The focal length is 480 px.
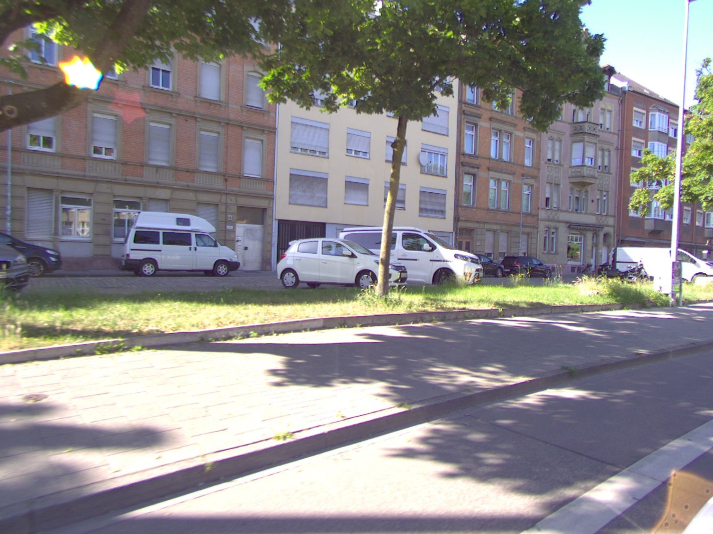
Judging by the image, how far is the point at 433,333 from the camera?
25.5 feet

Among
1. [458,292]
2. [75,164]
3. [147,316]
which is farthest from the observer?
[75,164]

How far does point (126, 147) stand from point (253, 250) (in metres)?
7.70

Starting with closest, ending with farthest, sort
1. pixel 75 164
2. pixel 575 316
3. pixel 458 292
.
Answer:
1. pixel 575 316
2. pixel 458 292
3. pixel 75 164

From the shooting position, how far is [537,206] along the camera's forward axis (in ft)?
126

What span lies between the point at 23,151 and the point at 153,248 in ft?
22.3

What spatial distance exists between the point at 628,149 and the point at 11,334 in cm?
4894

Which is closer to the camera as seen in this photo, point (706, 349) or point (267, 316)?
point (267, 316)

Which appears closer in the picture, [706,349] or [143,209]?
[706,349]

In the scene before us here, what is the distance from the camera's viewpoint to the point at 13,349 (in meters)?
4.91

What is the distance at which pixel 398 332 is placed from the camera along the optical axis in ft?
25.3

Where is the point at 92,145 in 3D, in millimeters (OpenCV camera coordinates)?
(-13922, -6179, 24755)

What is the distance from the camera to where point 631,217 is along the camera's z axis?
44.6 metres

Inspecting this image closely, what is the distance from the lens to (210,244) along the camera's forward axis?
19.8m

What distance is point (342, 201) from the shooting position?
2790 cm

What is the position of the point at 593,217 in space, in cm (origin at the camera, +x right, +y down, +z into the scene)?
(2034, -404, 4193)

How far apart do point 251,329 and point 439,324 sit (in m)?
3.42

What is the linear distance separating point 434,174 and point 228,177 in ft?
46.7

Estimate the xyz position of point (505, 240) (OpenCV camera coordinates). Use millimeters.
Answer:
(11290, -1976, 36808)

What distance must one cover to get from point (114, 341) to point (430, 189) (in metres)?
28.1

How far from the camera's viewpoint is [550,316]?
10268 millimetres

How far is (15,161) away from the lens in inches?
741

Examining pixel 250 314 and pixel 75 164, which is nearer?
pixel 250 314
